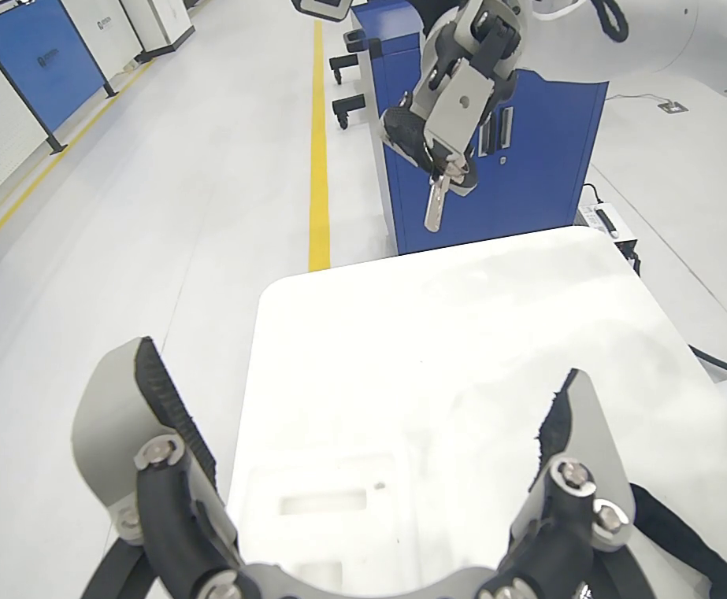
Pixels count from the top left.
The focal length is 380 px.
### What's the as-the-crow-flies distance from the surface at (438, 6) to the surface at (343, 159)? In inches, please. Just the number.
83.0

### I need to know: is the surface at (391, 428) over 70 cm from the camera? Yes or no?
no

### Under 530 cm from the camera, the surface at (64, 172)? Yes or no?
yes

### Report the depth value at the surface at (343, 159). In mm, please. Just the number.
2275

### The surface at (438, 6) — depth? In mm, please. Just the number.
263

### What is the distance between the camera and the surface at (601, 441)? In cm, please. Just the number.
8.8

